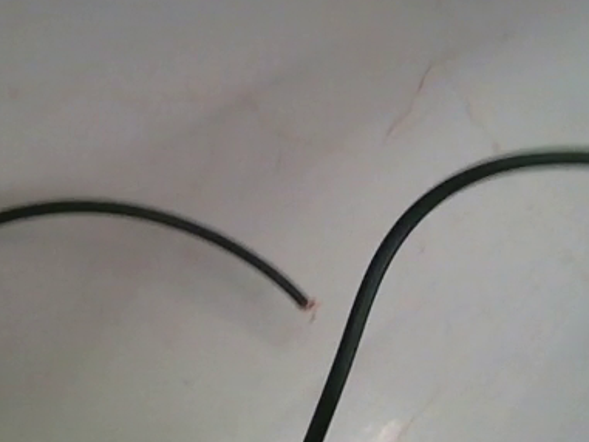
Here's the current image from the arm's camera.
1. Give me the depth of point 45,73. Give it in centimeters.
The camera is separated from point 45,73 by 14.3 centimeters.
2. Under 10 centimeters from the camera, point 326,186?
No.
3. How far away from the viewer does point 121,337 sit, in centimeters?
Point 121,337 appears at a camera distance of 13.6 centimeters.
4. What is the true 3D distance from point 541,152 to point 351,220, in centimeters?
Point 351,220 lies at a distance from point 541,152 of about 8.8 centimeters.
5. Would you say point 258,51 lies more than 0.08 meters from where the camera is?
Yes.
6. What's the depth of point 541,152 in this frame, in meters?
The depth of point 541,152 is 0.222 meters.
